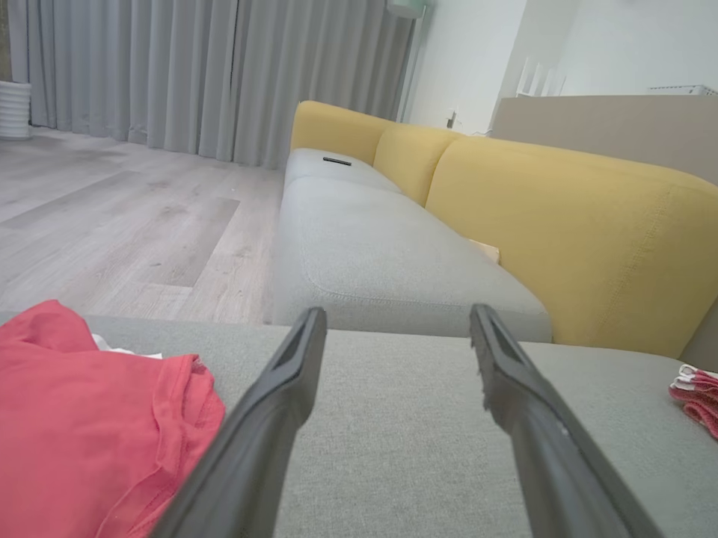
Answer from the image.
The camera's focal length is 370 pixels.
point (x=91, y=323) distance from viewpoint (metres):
0.4
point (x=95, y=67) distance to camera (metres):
3.2
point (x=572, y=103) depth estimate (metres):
1.3
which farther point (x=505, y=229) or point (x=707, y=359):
point (x=505, y=229)
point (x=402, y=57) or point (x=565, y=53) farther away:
point (x=402, y=57)
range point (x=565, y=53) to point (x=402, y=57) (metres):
2.1
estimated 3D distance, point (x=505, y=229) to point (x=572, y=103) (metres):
0.7
